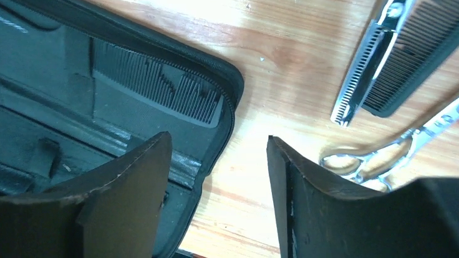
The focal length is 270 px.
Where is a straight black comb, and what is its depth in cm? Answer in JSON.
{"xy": [448, 15], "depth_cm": 12.1}
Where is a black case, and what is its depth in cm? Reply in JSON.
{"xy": [85, 83], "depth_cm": 19.2}
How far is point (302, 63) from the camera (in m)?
0.152
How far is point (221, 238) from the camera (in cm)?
27.7
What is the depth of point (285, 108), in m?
0.171
